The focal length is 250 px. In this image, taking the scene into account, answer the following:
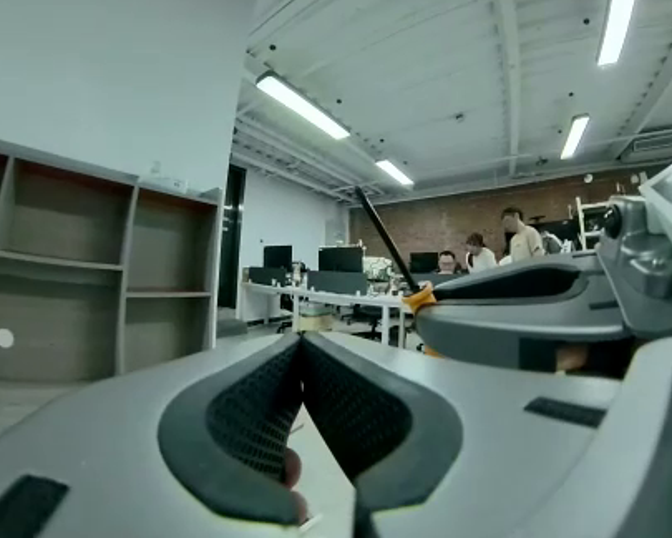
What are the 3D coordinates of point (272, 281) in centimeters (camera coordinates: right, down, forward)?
(-86.8, 19.0, 346.3)

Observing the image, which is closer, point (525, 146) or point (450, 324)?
point (450, 324)

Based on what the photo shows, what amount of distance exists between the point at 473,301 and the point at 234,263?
4.000 metres

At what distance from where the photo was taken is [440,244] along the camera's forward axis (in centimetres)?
492.3

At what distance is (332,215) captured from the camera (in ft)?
17.333

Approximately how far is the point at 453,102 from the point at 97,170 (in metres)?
3.230

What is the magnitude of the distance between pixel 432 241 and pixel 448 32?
3923mm

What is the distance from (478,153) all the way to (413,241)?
6.902 feet

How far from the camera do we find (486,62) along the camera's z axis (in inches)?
67.53

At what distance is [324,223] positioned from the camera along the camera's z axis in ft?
17.000

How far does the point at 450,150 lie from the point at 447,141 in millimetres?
321

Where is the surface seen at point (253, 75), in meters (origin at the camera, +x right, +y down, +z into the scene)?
(-0.678, -1.646, 1.659)

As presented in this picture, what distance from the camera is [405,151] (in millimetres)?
3695

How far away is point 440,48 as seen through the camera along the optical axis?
1.608 metres

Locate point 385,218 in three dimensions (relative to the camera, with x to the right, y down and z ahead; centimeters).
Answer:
(110.5, -107.9, 544.1)

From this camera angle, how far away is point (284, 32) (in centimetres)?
137.7

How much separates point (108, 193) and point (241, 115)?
7.626ft

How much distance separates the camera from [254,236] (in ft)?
13.088

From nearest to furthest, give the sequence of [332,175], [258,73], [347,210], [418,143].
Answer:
[258,73] < [418,143] < [332,175] < [347,210]

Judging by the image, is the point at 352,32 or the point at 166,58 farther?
the point at 352,32

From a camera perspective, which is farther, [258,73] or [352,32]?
[258,73]

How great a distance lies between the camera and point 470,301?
0.137 meters

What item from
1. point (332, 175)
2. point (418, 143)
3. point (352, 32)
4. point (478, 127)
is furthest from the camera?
point (332, 175)
